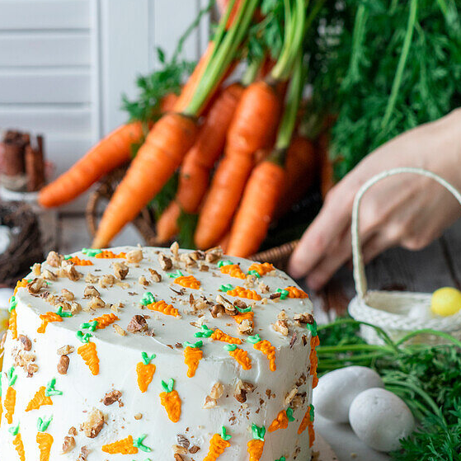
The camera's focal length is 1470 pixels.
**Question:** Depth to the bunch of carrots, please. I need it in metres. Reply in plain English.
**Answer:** Roughly 1.31 metres from the viewpoint.

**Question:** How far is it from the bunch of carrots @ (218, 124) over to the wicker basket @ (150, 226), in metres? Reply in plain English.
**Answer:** About 0.13 metres, straight-line.

